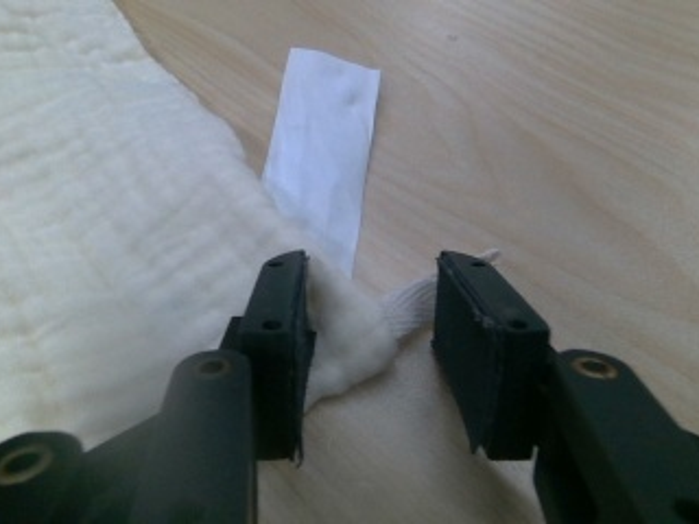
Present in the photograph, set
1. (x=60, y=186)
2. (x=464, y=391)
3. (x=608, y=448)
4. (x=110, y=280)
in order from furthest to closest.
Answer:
(x=60, y=186)
(x=110, y=280)
(x=464, y=391)
(x=608, y=448)

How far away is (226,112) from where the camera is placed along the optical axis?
151mm

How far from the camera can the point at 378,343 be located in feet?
0.30

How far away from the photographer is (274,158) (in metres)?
0.14

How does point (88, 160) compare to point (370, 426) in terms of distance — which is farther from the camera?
point (88, 160)

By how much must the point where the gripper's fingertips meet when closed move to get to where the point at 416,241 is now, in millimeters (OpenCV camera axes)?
(13, -12, 11)

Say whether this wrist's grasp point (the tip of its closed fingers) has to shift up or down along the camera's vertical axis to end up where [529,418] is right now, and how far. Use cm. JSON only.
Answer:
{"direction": "down", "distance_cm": 1.7}

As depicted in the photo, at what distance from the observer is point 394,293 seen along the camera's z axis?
0.10 m

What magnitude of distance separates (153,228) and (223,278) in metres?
0.03

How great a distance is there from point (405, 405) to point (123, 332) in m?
0.06

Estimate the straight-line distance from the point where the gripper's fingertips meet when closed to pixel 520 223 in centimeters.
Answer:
4.4

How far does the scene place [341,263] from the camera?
12.2 centimetres

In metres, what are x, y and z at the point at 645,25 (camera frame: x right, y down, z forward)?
(0.095, -0.077, 0.156)

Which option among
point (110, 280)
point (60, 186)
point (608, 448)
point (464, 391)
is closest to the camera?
point (608, 448)

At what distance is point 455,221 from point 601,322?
4.1cm

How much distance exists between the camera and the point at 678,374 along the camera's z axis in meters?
0.10

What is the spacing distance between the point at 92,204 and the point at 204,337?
0.05m

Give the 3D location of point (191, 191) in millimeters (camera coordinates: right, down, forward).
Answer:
(-40, -18, 117)

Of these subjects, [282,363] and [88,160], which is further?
[88,160]

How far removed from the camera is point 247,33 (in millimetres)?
169

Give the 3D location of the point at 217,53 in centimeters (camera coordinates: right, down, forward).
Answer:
(-4.7, -7.3, 16.5)

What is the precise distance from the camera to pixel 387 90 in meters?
0.15

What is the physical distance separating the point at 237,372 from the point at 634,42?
0.16 meters

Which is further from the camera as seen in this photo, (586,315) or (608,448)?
(586,315)

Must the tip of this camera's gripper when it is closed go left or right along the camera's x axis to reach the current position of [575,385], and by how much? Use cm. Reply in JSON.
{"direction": "right", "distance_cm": 2.5}

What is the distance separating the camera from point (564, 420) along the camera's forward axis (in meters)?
0.06

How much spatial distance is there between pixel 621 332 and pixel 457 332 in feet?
0.17
